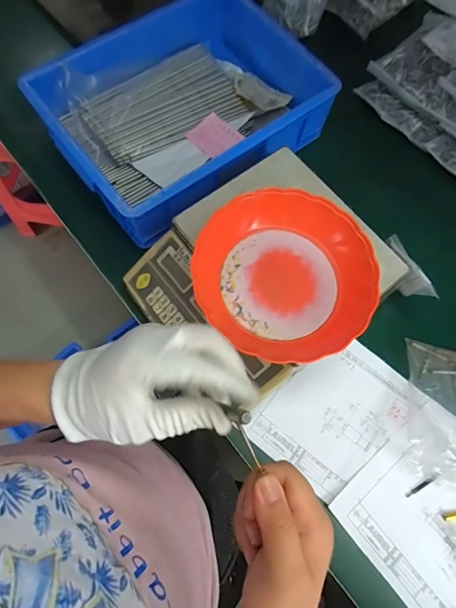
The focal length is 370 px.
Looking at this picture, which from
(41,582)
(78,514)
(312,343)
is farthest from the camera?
(312,343)

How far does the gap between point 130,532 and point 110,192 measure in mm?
401

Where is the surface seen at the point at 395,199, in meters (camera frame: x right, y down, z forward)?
(0.313, -0.196, 0.699)

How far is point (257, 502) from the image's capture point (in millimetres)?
221

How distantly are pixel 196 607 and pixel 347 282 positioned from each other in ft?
1.146

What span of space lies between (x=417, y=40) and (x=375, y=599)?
83.2 centimetres

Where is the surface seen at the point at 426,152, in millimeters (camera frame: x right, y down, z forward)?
(349, -266, 658)

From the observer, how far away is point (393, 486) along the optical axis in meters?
0.497

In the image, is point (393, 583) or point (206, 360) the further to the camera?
point (393, 583)

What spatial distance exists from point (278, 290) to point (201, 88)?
0.413 m

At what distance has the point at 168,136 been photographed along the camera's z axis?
0.615 m

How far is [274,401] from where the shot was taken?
0.531m

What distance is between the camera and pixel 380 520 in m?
0.484

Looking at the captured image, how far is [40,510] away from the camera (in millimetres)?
215

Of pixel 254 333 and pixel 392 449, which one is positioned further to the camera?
pixel 392 449

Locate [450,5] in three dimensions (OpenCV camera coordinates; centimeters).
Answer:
(44.5, -59.9, 74.9)

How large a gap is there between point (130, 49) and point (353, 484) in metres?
0.727

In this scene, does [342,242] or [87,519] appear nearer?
[87,519]

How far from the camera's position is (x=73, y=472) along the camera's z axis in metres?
0.281

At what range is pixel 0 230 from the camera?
1284 mm

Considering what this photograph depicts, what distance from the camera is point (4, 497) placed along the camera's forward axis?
204 millimetres

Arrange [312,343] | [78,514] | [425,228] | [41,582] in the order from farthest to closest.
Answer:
[425,228] > [312,343] > [78,514] > [41,582]

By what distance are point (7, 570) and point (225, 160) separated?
1.631 feet
